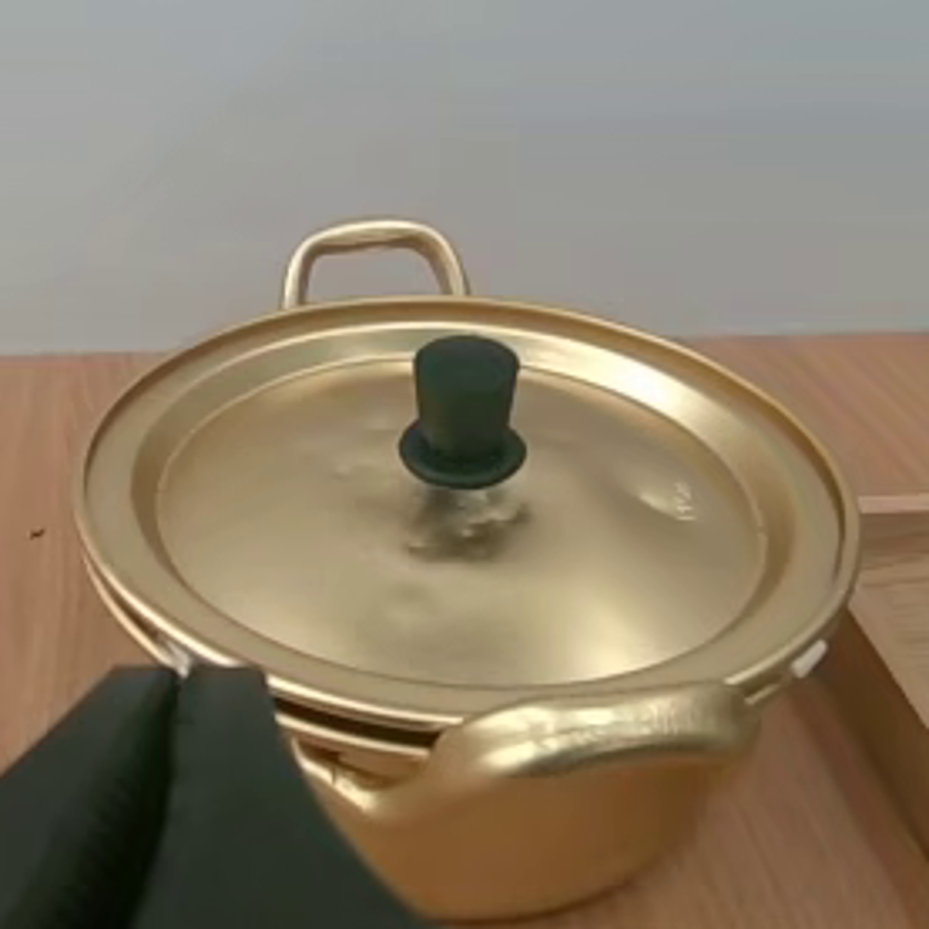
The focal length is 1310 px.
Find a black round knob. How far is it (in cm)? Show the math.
Pixel: (461, 444)
Edges: (462, 337), (462, 487)
Apparent span = 487 - 337 = 150 px
Actual span: about 3.2 cm
Depth = focal length * actual span / apparent span = 1310 * 3.2 / 150 = 27.9 cm
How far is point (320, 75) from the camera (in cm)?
44.7
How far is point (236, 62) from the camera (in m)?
0.442
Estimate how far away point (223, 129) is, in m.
0.454
